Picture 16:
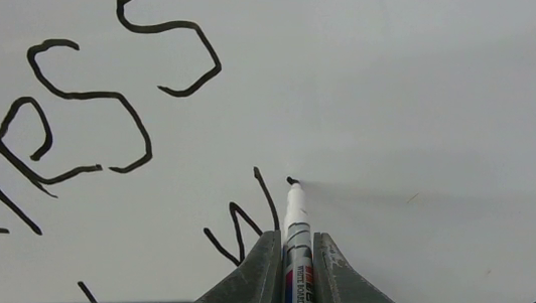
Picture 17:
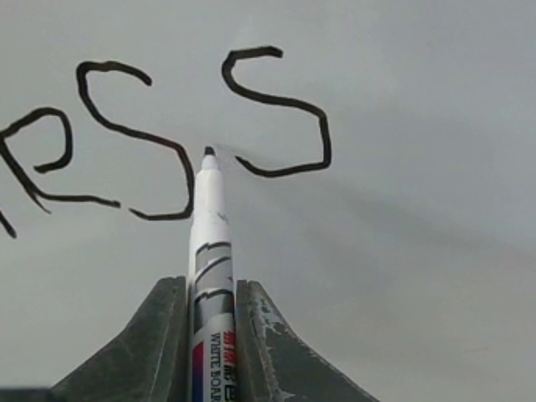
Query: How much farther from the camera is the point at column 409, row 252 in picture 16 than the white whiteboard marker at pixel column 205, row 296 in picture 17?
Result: 72 millimeters
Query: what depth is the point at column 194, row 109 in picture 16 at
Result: approximately 187 millimeters
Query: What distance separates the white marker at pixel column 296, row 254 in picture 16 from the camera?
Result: approximately 129 millimeters
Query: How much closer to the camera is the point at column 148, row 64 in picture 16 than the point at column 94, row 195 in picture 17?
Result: 45 millimeters
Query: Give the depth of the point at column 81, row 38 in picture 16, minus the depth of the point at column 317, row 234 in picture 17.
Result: -46 millimeters
